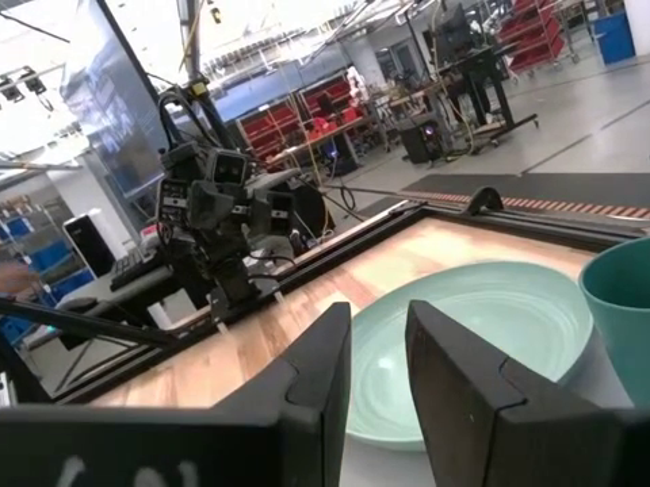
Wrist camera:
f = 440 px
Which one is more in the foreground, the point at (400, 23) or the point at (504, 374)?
the point at (504, 374)
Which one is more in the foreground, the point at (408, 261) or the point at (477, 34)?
the point at (408, 261)
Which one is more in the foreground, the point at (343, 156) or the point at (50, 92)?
the point at (50, 92)
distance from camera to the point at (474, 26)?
14.3 feet
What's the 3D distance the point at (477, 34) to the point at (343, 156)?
6.0 feet
